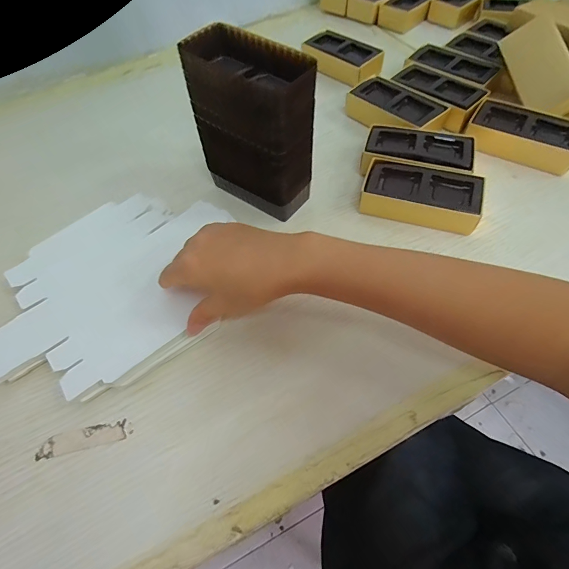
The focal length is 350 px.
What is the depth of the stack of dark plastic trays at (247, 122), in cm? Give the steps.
Edges: (248, 31), (248, 204)
Physical span ≈ 17.1 cm
Span in pixels = 204 − 31 = 173 px
Depth = focal length × physical span ÷ span in pixels = 350 × 17.1 ÷ 173 = 34.6 cm
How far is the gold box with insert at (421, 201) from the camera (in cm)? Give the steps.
Edges: (362, 185), (482, 208)
Physical span ≈ 12.7 cm
Span in pixels = √((482 − 362)² + (208 − 185)²) = 122 px
Depth = focal length × physical span ÷ span in pixels = 350 × 12.7 ÷ 122 = 36.4 cm
